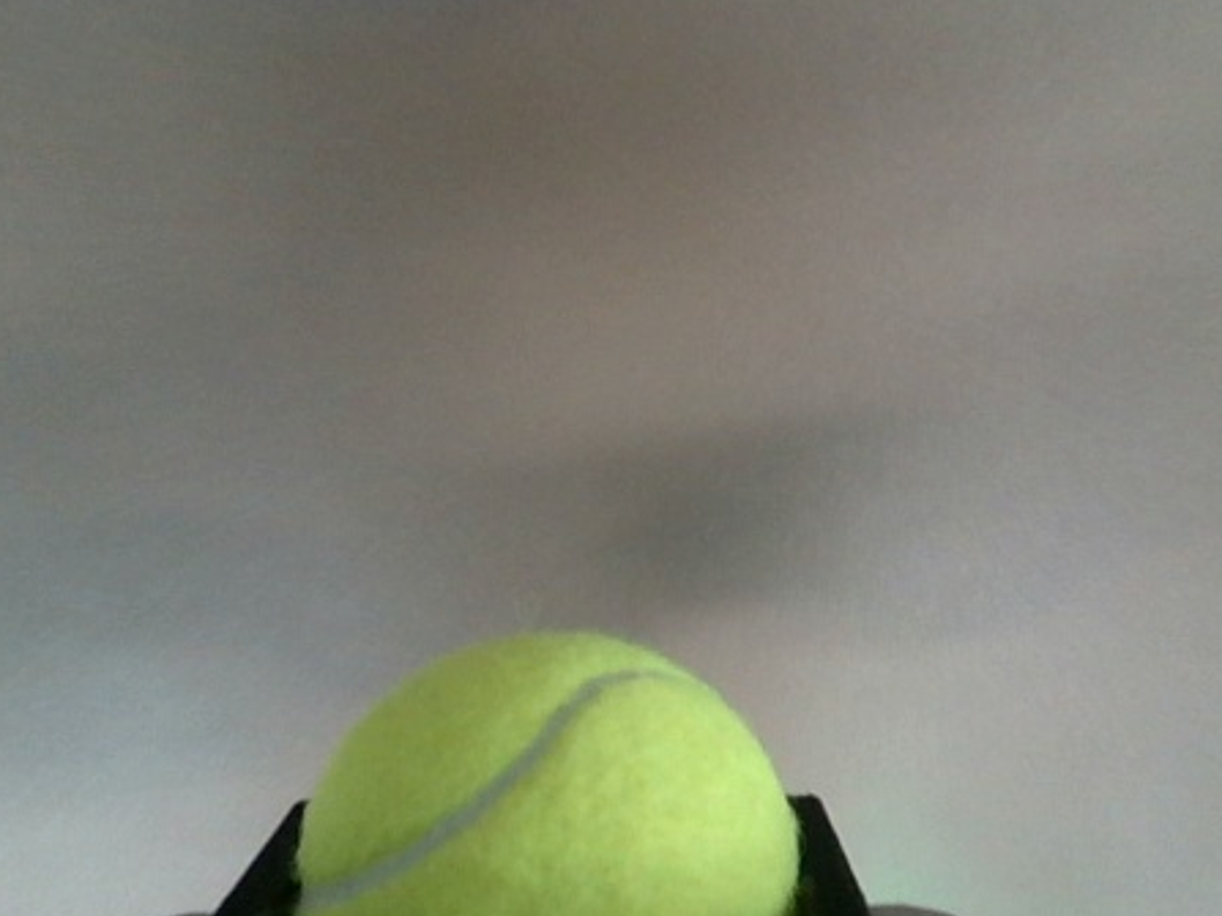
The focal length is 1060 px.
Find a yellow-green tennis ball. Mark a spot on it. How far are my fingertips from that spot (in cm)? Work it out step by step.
Where the fingertips would meet: pixel (557, 838), depth ~ 16.4 cm
Yellow-green tennis ball: pixel (550, 838), depth ~ 10.7 cm
Forward = object depth - fingertip depth = 10.7 - 16.4 = -5.7 cm
Right of the fingertips ~ 0.3 cm
Down from the fingertips ~ -2.1 cm
Total distance = sqrt(forward**2 + right**2 + down**2) = sqrt((-5.7)**2 + 0.3**2 + (-2.1)**2) = 6.1 cm
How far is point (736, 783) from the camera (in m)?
0.118
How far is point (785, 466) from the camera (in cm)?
18.5
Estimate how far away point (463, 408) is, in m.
0.175
